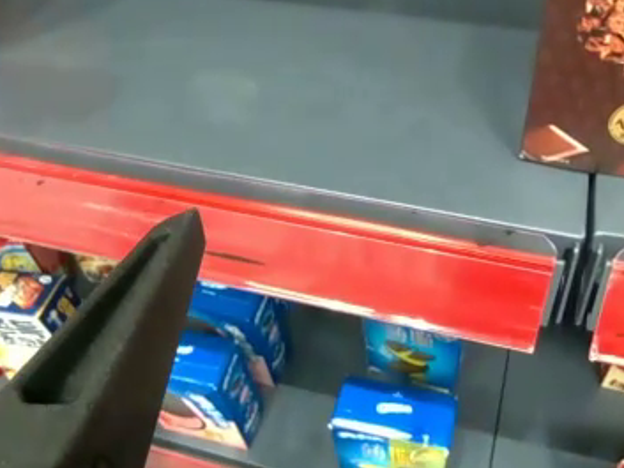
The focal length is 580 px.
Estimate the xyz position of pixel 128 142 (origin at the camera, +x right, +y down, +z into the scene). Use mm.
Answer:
(-80, -41, 270)

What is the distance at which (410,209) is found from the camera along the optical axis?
0.221 meters

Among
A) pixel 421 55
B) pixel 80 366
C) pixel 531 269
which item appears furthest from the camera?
pixel 421 55

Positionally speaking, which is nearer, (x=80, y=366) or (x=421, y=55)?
(x=80, y=366)

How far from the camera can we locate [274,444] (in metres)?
0.596

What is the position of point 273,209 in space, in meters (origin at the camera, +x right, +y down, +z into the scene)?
(-0.015, -0.010, 0.237)

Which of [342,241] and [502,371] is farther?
[502,371]

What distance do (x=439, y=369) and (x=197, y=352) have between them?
236 mm

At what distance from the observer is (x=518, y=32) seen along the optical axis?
0.292m

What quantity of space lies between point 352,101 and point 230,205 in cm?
7.7

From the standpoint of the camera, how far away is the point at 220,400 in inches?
20.63

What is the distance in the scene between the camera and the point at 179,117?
279 mm

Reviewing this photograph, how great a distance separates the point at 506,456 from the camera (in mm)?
556

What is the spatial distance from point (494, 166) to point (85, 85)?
0.205 meters

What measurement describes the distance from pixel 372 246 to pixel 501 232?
0.050 metres

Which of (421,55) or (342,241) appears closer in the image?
(342,241)

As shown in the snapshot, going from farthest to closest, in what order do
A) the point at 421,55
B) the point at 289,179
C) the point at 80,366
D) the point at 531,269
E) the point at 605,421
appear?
the point at 605,421
the point at 421,55
the point at 289,179
the point at 531,269
the point at 80,366

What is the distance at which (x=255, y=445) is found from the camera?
598 mm

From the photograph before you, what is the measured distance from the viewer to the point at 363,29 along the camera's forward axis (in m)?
0.311

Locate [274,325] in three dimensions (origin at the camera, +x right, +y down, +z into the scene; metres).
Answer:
(-0.036, 0.094, 0.597)

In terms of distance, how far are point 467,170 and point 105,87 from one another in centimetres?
18.6

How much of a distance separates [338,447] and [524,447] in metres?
0.199

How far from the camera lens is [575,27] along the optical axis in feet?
0.581
